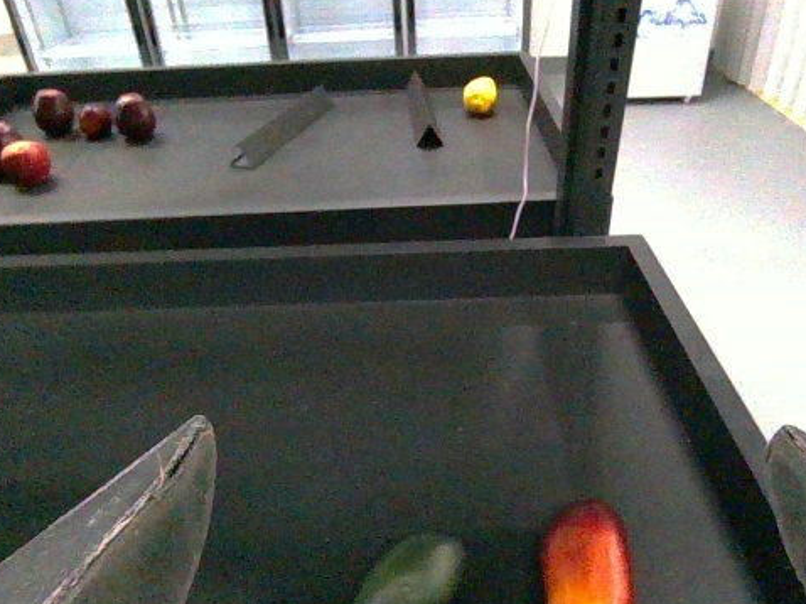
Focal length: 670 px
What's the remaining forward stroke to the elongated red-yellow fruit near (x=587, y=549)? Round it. About 25cm along the axis.
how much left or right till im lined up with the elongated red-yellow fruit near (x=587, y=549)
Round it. Something like 10cm right.
